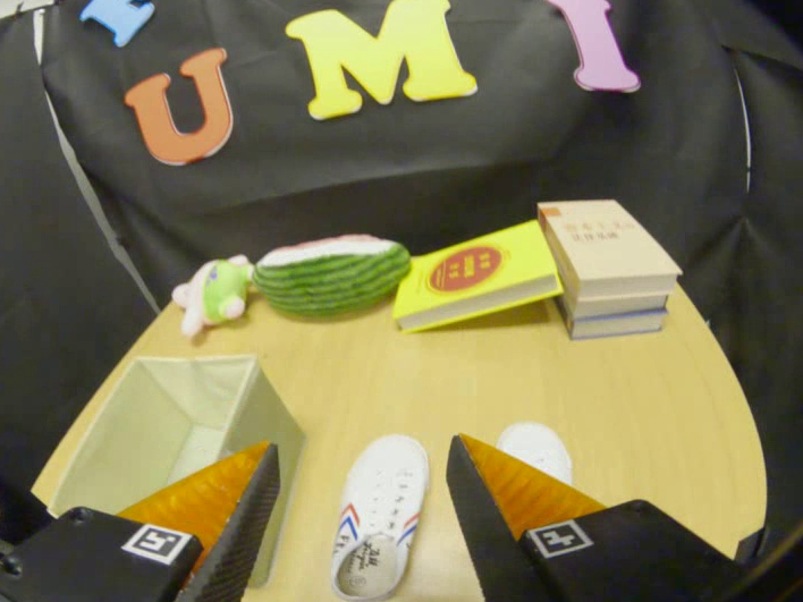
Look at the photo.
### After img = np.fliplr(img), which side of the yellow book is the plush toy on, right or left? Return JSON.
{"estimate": "right"}

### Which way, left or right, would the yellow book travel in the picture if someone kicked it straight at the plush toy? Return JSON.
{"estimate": "left"}

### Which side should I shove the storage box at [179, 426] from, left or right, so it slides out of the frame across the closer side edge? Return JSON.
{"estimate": "right"}

